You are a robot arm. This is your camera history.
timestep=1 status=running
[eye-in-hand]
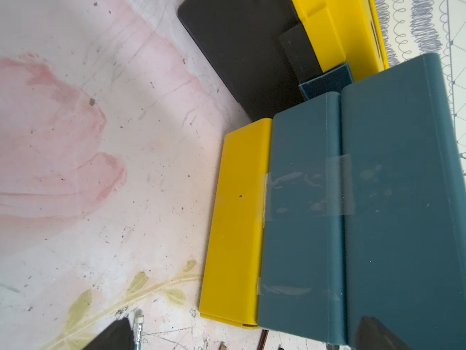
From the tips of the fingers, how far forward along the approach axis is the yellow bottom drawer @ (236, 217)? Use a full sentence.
Only counting the approach direction, the yellow bottom drawer @ (236, 217) is forward of the fingertip plane by 6 inches.
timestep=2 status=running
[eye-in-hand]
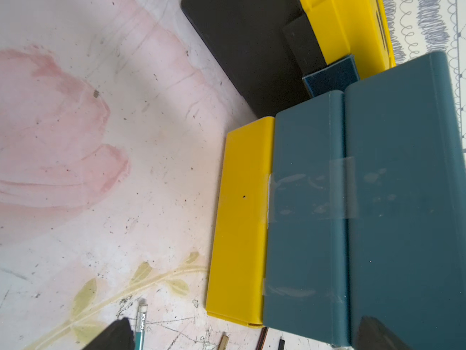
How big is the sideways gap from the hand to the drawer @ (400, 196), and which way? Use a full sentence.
The side offset from the fingertips to the drawer @ (400, 196) works out to 4 inches to the right.
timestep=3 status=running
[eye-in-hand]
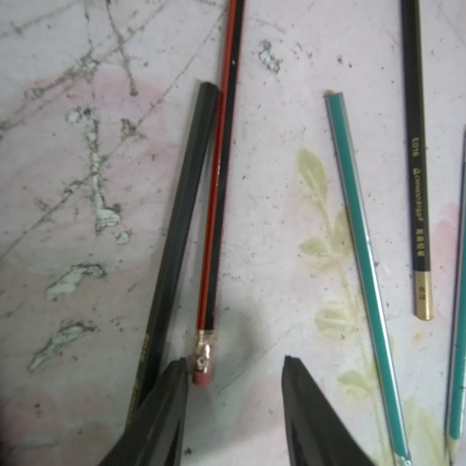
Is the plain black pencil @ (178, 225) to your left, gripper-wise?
Yes.
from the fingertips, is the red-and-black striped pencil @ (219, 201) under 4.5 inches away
Yes.
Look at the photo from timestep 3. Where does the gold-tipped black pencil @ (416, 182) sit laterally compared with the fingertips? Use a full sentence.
Lining my fingers up with the gold-tipped black pencil @ (416, 182) takes a sideways move of 4 inches to the right.
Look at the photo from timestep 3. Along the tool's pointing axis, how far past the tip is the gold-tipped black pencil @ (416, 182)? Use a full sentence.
The remaining forward travel before the fingers are even with the gold-tipped black pencil @ (416, 182) is 3 inches.
